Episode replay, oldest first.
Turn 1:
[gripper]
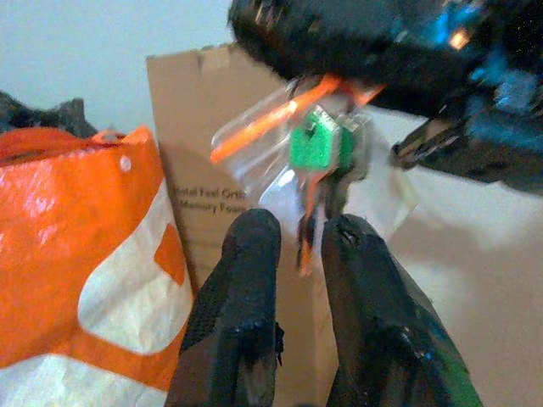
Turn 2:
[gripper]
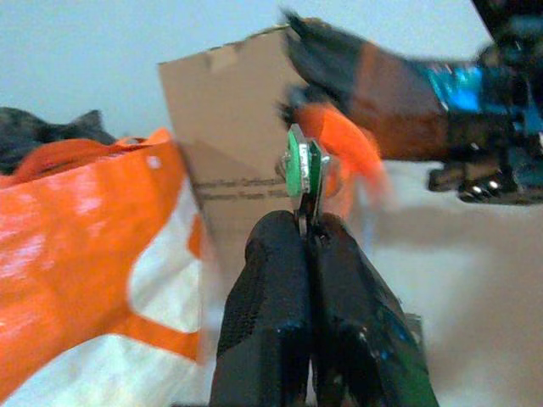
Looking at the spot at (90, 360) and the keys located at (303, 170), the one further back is the spot at (90, 360).
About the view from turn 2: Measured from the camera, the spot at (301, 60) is 11.6 centimeters away.
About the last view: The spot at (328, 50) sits 11.3 centimeters from the camera.
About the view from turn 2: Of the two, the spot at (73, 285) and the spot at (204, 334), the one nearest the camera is the spot at (73, 285).
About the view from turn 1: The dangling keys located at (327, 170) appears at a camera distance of 10.4 centimeters.
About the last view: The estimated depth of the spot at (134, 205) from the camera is 28.6 centimeters.
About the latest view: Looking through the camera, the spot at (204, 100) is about 37.1 centimeters away.
